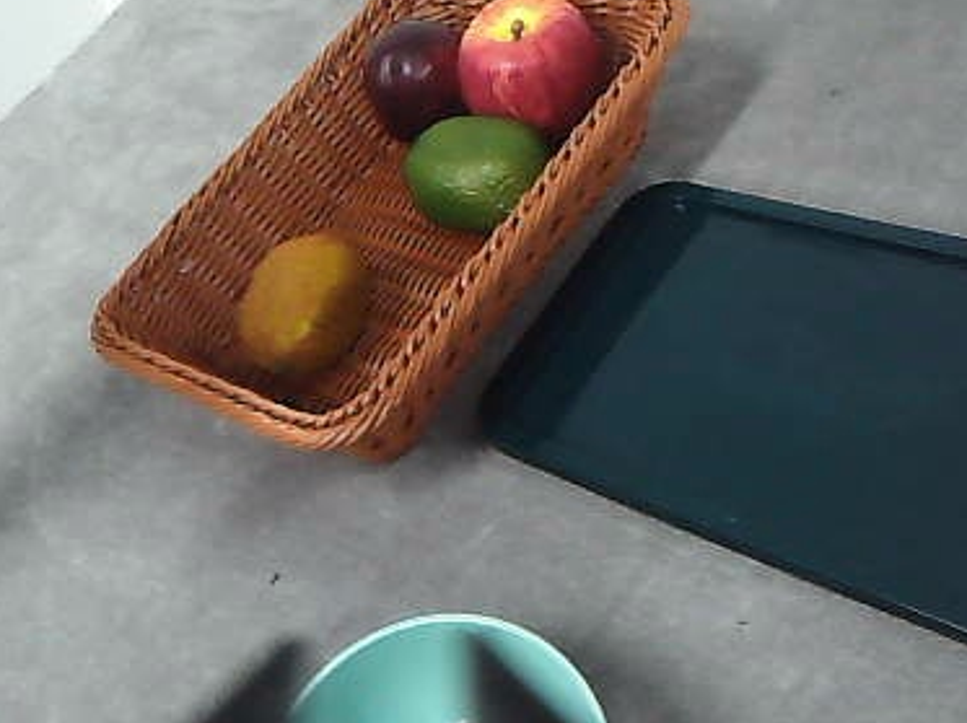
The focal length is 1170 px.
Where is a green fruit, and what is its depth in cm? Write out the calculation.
Location: (470, 172)
Edge pixels: (429, 219), (507, 119)
Size in the image = √((507 - 429)² + (219 - 119)²) = 127 px
Actual size ≈ 5.9 cm
Depth = focal length × actual size / size in the image = 1170 × 5.9 / 127 = 54.4 cm
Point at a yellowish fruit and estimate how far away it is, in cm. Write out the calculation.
Location: (299, 299)
Edge pixels: (273, 375), (339, 234)
Size in the image = √((339 - 273)² + (375 - 234)²) = 156 px
Actual size ≈ 7.3 cm
Depth = focal length × actual size / size in the image = 1170 × 7.3 / 156 = 54.8 cm
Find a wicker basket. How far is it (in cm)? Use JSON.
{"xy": [208, 332], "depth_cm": 60.7}
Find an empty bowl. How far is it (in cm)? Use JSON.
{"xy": [553, 680], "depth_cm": 38.7}
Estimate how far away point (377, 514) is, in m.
0.511
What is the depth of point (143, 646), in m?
0.516
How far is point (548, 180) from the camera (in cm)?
50.6
